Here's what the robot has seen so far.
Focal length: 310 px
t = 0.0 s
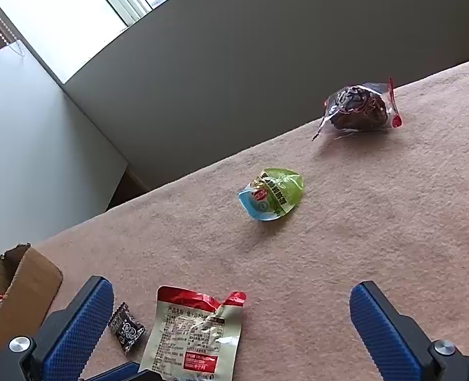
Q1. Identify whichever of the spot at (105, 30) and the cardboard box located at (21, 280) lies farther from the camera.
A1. spot at (105, 30)

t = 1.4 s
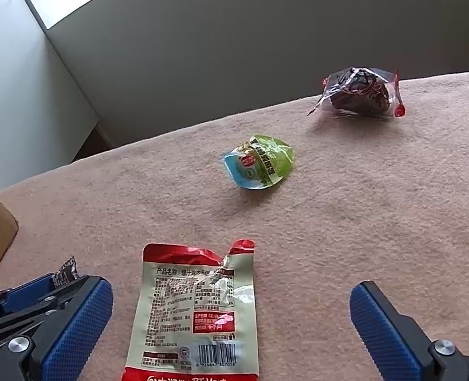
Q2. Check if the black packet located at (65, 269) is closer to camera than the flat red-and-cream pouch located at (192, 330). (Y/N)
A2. N.

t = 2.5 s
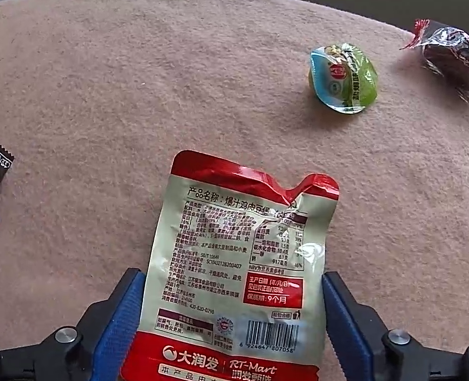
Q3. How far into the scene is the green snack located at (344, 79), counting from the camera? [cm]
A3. 14.1

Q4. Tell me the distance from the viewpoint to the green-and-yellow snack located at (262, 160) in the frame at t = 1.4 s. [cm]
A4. 20.8

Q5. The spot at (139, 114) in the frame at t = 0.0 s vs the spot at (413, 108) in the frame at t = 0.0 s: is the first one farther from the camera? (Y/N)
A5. Y.

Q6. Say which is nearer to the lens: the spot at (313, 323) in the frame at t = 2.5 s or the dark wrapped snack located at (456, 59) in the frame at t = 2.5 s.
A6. spot at (313, 323) in the frame at t = 2.5 s

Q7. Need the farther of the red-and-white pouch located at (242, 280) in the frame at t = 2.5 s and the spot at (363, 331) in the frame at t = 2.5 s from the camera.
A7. red-and-white pouch located at (242, 280) in the frame at t = 2.5 s

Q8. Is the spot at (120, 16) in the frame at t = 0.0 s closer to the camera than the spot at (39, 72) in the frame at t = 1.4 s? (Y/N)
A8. N.

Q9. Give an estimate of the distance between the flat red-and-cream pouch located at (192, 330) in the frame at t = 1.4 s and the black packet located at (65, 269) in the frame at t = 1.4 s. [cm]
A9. 12.9

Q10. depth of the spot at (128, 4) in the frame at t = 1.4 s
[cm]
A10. 57.8

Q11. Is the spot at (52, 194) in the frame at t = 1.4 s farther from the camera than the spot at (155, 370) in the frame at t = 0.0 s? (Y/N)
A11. Y.

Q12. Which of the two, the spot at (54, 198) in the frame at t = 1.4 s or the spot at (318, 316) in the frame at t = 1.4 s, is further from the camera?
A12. spot at (54, 198) in the frame at t = 1.4 s

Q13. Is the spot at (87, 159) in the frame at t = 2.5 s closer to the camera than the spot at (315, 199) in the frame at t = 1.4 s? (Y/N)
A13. Y.

